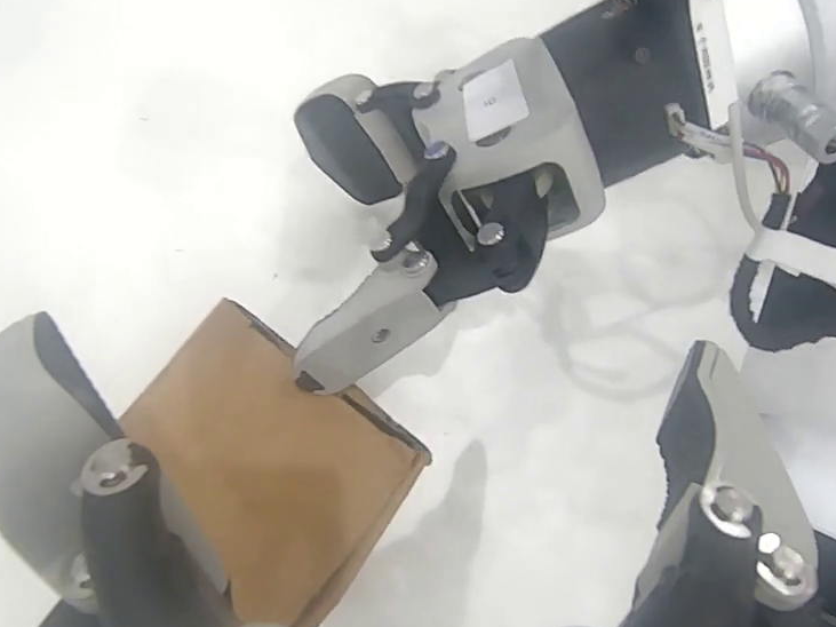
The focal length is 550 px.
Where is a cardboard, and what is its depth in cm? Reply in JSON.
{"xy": [293, 484], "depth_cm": 16.4}
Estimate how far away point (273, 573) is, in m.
0.156
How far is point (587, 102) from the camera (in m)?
0.162
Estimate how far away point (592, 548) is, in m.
0.246
